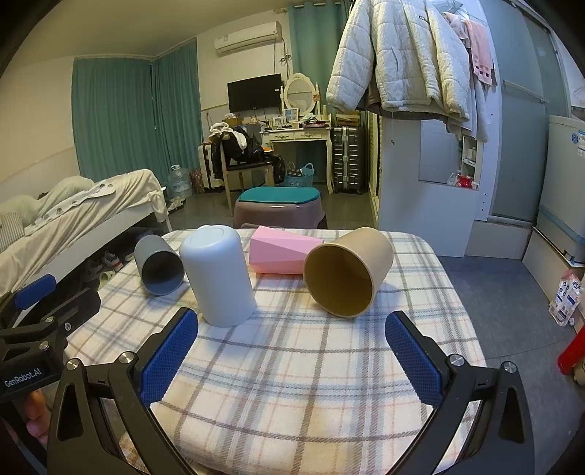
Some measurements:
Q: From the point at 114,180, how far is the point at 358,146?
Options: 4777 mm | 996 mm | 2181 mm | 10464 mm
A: 2181 mm
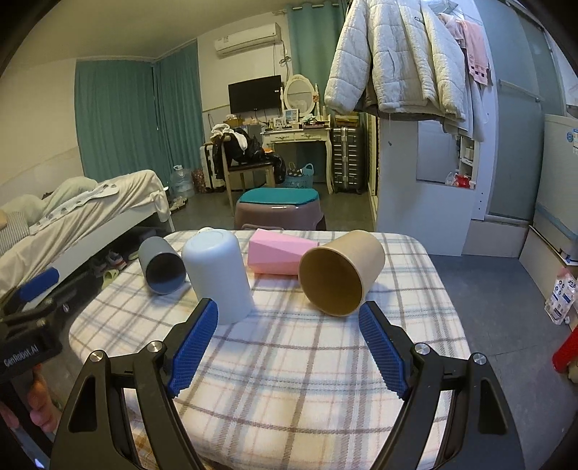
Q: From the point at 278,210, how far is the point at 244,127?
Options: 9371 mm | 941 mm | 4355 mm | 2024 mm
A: 2024 mm
